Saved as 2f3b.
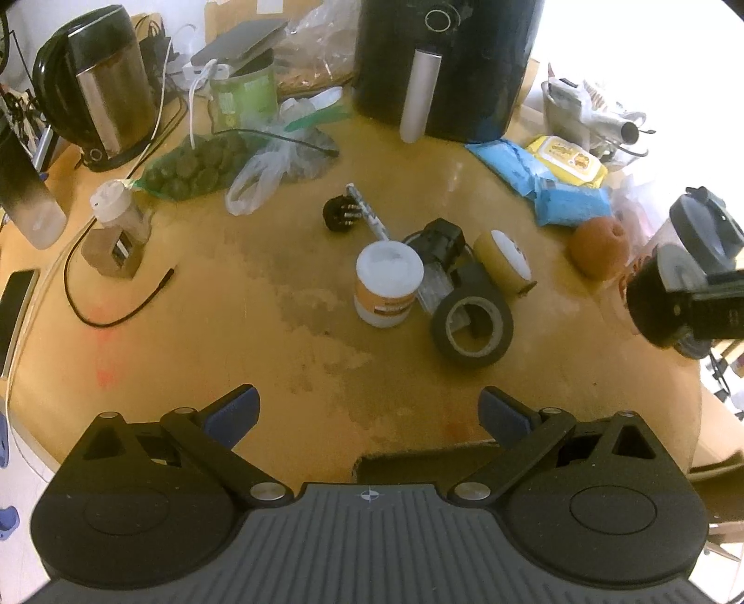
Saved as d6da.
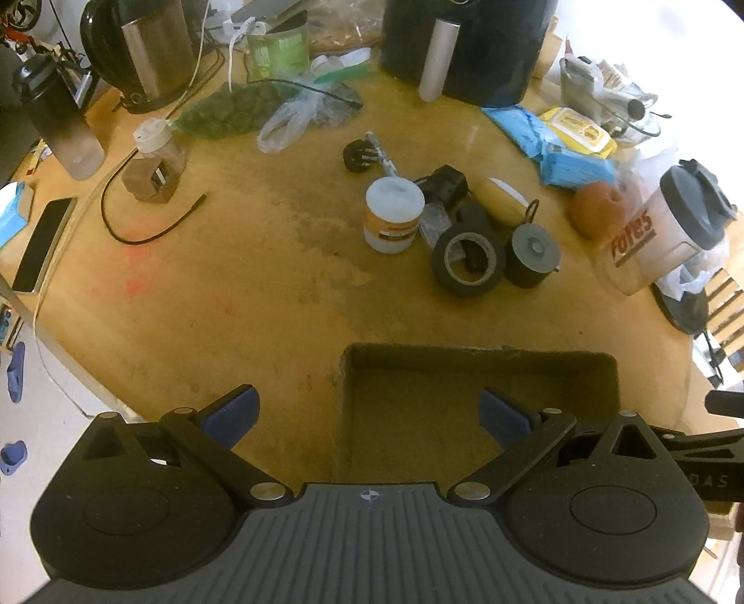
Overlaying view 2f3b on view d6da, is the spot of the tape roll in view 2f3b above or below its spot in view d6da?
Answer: Below
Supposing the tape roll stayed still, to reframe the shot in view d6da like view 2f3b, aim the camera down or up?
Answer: Up
